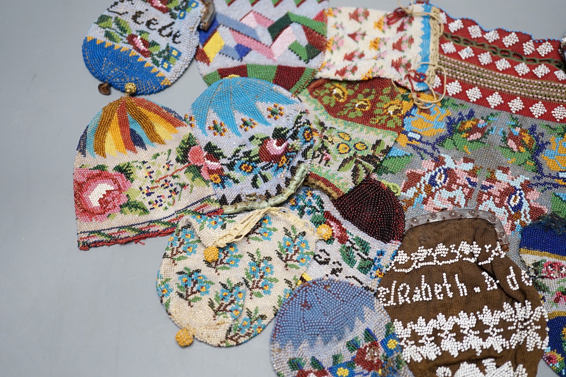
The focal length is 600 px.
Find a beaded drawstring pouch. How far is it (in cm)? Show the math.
Position in the image: (137, 174)
Endpoints: (106, 244), (167, 108)
Size in the image = √((167 − 106)² + (244 − 108)²) = 149 px
Actual size ≈ 13.0 cm
Depth = focal length × actual size ÷ size in the image = 600 × 13.0 ÷ 149 = 52.3 cm
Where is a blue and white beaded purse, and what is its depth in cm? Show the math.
Position in the image: (252, 142)
Endpoints: (228, 77), (274, 205)
Size in the image = √((274 − 228)² + (205 − 77)²) = 136 px
Actual size ≈ 12.0 cm
Depth = focal length × actual size ÷ size in the image = 600 × 12.0 ÷ 136 = 52.9 cm
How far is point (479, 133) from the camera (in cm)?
55.2
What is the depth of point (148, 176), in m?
0.528
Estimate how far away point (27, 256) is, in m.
0.510
